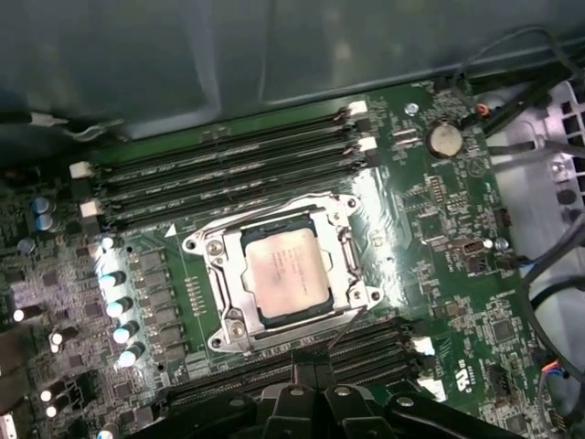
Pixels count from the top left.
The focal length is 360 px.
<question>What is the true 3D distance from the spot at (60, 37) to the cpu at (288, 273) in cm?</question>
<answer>Roughly 14.0 centimeters</answer>
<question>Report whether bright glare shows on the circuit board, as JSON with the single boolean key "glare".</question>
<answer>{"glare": true}</answer>
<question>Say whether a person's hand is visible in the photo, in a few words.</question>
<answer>No, no hand visible.</answer>
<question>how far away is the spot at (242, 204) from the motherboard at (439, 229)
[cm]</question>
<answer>Roughly 11.9 centimeters</answer>
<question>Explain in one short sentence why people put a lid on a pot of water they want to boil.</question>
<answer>A lid traps heat so the water boils faster.</answer>
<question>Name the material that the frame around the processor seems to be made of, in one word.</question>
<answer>Metal</answer>
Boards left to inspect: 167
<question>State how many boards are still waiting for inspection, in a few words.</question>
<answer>167 boards</answer>
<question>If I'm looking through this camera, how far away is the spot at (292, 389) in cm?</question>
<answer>Roughly 11.5 centimeters</answer>
